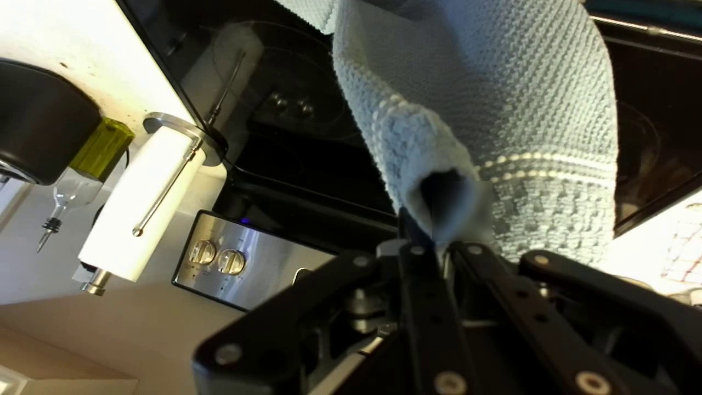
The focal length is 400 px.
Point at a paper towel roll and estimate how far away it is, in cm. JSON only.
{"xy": [118, 251], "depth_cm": 70.5}
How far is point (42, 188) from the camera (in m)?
1.005
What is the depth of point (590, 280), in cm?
11.0
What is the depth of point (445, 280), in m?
0.104
